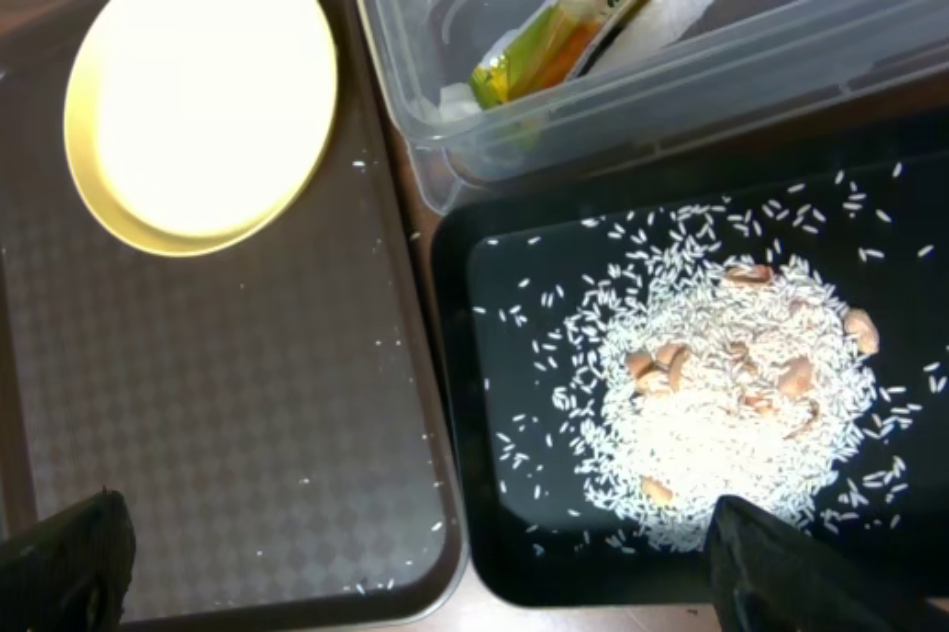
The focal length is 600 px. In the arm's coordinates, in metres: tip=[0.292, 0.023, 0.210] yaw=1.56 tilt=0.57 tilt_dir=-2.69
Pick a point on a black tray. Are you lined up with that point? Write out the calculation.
Black tray: pixel (933, 305)
Spot straight below the gripper: (532, 429)
Error right in the image ≈ 0.173 m
Error up in the image ≈ 0.058 m
Image right, in the arm's axes = (cos(yaw), sin(yaw)) = (cos(1.56), sin(1.56)) = (0.011, 1.000)
Image up, in the arm's axes = (-sin(yaw), cos(yaw)) = (-1.000, 0.011)
Move = error right × image right + error up × image up = 0.173 × (0.011, 1.000) + 0.058 × (-1.000, 0.011) = (-0.056, 0.174) m
New position = tip + move = (0.292, 0.023) + (-0.056, 0.174) = (0.236, 0.197) m
Length of the move = √((-0.056)² + 0.174²) = 0.183 m
Lined up (within 0.02 m)? 0.183 ≥ 0.02, so no
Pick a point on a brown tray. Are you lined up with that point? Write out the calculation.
Brown tray: pixel (210, 384)
Spot straight below the gripper: (532, 429)
Error right in the image ≈ -0.190 m
Error up in the image ≈ 0.020 m
Image right, in the arm's axes = (cos(yaw), sin(yaw)) = (cos(1.56), sin(1.56)) = (0.011, 1.000)
Image up, in the arm's axes = (-sin(yaw), cos(yaw)) = (-1.000, 0.011)
Move = error right × image right + error up × image up = -0.190 × (0.011, 1.000) + 0.020 × (-1.000, 0.011) = (-0.022, -0.190) m
New position = tip + move = (0.292, 0.023) + (-0.022, -0.190) = (0.270, -0.167) m
Length of the move = √((-0.022)² + (-0.190)²) = 0.191 m
Lined up (within 0.02 m)? 0.191 ≥ 0.02, so no
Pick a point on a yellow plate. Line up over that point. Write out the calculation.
Yellow plate: pixel (202, 90)
Spot straight below the gripper: (532, 429)
Error right in the image ≈ -0.197 m
Error up in the image ≈ 0.201 m
Image right, in the arm's axes = (cos(yaw), sin(yaw)) = (cos(1.56), sin(1.56)) = (0.011, 1.000)
Image up, in the arm's axes = (-sin(yaw), cos(yaw)) = (-1.000, 0.011)
Move = error right × image right + error up × image up = -0.197 × (0.011, 1.000) + 0.201 × (-1.000, 0.011) = (-0.203, -0.195) m
New position = tip + move = (0.292, 0.023) + (-0.203, -0.195) = (0.089, -0.172) m
Length of the move = √((-0.203)² + (-0.195)²) = 0.281 m
Lined up before the move (within 0.02 m)? 0.281 ≥ 0.02, so no
